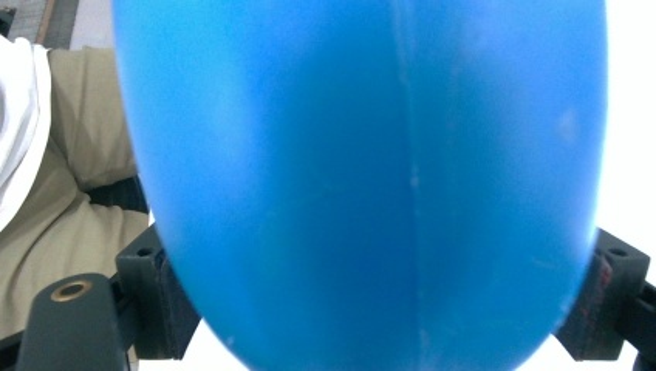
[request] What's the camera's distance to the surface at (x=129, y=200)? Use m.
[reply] 0.439 meters
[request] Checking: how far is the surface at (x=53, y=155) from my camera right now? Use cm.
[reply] 35.0 centimeters
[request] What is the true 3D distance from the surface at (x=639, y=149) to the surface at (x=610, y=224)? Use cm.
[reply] 5.9 centimeters
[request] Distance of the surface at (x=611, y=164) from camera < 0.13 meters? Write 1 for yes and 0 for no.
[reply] 0
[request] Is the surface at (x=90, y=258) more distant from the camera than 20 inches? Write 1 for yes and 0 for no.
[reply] 0
